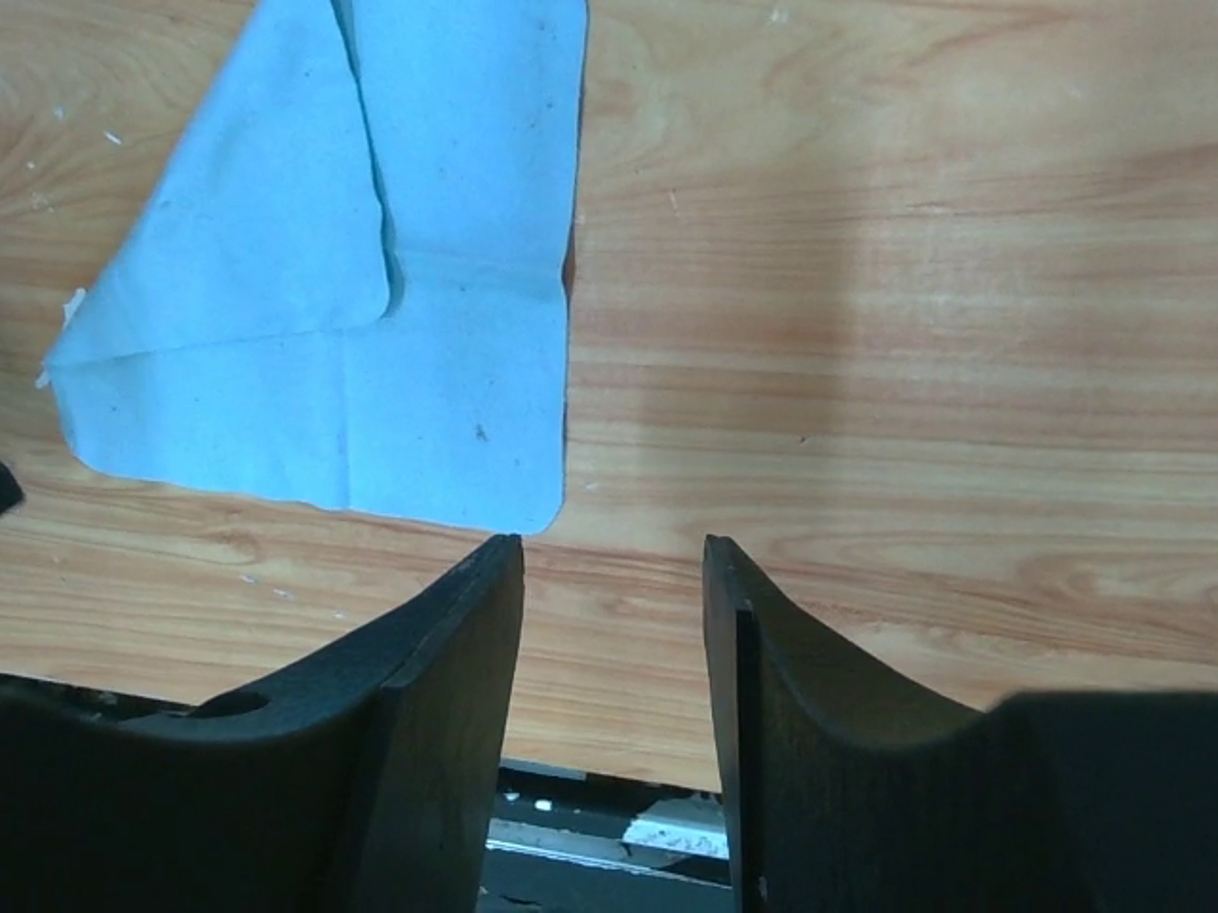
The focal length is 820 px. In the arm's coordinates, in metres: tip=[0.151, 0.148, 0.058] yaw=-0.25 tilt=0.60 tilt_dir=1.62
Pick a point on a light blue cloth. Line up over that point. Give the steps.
Light blue cloth: at (311, 350)
Going straight down, the gripper lands at: (658, 478)
Error right in the picture ≈ -0.086 m
Error up in the picture ≈ 0.028 m
Picture right, in the arm's axes = (cos(yaw), sin(yaw)) = (cos(-0.25), sin(-0.25)) = (0.969, -0.247)
Picture up, in the arm's axes = (-sin(yaw), cos(yaw)) = (0.247, 0.969)
Move = error right · picture right + error up · picture up = -0.086 · (0.969, -0.247) + 0.028 · (0.247, 0.969) = (-0.076, 0.048) m
New position = tip + move = (0.151, 0.148) + (-0.076, 0.048) = (0.075, 0.196) m
Length of the move = √((-0.076)² + 0.048²) = 0.090 m
Lined up before moving (within 0.02 m)? 0.090 ≥ 0.02, so no
